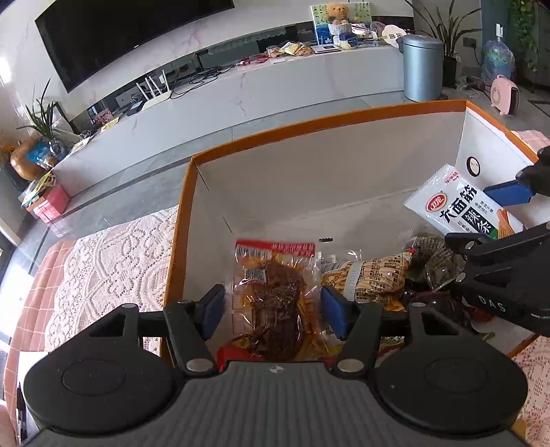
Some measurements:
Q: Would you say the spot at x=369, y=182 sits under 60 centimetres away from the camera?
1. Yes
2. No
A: 1
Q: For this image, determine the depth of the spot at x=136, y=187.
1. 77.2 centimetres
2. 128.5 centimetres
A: 2
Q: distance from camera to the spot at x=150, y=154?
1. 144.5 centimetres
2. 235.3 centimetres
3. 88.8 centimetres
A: 1
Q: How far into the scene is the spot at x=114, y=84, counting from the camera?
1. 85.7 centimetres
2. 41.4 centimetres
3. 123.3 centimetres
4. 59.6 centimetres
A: 3
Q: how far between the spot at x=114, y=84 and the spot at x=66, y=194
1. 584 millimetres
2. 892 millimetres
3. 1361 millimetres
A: 2
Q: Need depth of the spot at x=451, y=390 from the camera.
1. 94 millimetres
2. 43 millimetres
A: 2
